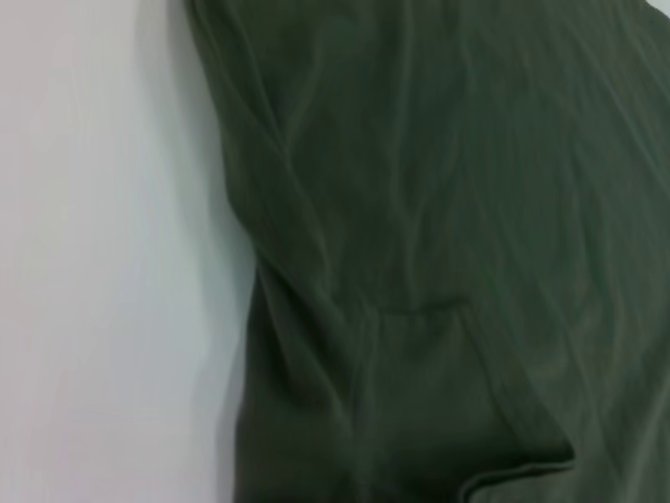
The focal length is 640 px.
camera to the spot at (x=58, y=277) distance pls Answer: The camera is 17.6cm from the spot at (x=58, y=277).
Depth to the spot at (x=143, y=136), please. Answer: 20.7cm from the camera.
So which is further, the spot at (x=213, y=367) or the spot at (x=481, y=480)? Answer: The spot at (x=481, y=480).
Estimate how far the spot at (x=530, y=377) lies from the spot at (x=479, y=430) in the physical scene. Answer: Looks like 4.5cm.
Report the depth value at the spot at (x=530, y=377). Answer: That's 27.7cm.
